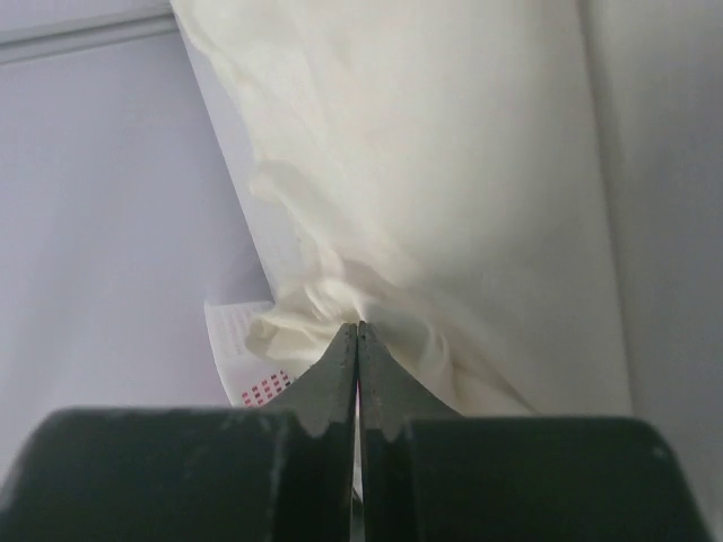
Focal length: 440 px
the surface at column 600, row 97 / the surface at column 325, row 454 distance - 73 millimeters
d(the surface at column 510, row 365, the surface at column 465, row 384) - 20 millimeters
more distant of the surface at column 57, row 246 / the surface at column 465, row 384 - the surface at column 57, row 246
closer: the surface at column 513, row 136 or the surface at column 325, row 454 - the surface at column 325, row 454
